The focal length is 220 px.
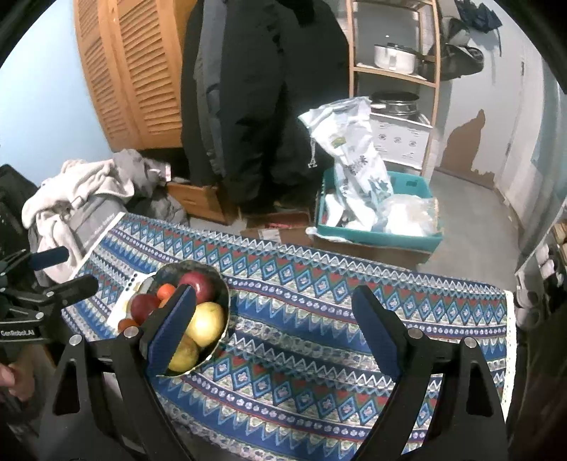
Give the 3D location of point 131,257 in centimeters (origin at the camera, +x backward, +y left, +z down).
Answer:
(-50.6, 39.1, 7.6)

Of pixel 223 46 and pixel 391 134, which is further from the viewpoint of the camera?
pixel 391 134

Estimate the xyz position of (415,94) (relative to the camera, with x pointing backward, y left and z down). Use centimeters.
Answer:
(-64.9, -59.8, -57.3)

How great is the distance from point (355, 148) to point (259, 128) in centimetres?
26.6

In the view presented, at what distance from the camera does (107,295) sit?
16.79 inches

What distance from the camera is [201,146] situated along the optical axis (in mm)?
642

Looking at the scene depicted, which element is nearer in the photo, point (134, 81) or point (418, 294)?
point (418, 294)

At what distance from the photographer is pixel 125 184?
2.246 feet

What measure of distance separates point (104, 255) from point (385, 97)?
1.077 meters

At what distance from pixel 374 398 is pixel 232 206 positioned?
93.3 centimetres

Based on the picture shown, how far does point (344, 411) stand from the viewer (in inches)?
9.40

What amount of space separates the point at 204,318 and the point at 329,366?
21.8 centimetres

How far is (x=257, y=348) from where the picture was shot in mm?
316

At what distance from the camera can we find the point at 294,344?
0.326m

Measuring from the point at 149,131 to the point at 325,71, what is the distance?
0.751 metres

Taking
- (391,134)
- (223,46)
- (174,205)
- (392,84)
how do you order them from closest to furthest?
(223,46) < (391,134) < (392,84) < (174,205)

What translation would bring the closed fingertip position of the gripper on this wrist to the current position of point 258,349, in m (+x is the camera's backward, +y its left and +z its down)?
(-0.187, 0.026, 0.157)

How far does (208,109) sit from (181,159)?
22.52 inches

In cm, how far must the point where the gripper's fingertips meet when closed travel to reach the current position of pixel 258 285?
27.8

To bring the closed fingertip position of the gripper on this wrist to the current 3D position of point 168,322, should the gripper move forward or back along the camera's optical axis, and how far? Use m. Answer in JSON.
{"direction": "back", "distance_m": 0.051}

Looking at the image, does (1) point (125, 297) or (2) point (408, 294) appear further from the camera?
(1) point (125, 297)

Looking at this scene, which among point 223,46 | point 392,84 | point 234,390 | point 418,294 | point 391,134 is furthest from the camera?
point 392,84

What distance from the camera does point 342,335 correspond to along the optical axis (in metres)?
0.333

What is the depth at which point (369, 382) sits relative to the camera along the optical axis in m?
0.269

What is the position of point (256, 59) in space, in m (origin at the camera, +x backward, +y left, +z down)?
(-0.421, 0.045, -0.420)

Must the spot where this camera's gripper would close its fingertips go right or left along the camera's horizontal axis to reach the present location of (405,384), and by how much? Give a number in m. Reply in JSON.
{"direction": "right", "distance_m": 0.040}

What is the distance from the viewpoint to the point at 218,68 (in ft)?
1.460
